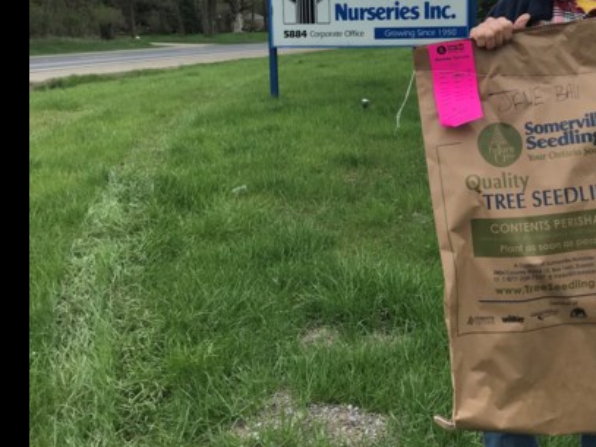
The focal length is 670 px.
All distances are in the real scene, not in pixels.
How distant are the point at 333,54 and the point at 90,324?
21.1 meters

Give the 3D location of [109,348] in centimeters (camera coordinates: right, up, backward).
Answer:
(-78, -51, -299)

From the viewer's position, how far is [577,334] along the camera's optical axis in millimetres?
1541

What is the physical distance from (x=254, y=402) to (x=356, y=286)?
3.04 feet

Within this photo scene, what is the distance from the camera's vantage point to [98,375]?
9.36 ft

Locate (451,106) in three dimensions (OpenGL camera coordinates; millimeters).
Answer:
(363, 276, -1540)

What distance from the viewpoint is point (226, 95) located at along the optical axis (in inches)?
427

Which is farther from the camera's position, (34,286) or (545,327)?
(34,286)

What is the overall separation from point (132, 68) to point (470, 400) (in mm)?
19166

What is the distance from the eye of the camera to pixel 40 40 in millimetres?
27867

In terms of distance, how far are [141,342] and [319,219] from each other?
180 centimetres

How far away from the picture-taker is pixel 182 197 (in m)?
4.99

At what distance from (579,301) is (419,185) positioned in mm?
3807

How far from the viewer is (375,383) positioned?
2.70 meters

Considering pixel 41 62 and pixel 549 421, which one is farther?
pixel 41 62

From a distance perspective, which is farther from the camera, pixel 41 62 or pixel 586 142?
pixel 41 62

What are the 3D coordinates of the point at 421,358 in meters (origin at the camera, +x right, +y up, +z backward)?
(0.51, -0.55, -2.80)

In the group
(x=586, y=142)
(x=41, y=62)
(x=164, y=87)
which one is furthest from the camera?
(x=41, y=62)

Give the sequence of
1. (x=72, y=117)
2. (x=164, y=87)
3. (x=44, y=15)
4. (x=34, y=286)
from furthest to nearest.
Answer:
(x=44, y=15) > (x=164, y=87) > (x=72, y=117) > (x=34, y=286)

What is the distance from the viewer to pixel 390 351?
2877mm

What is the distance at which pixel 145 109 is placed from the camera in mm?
9750

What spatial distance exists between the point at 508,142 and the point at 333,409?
147cm

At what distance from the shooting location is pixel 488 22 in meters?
1.54
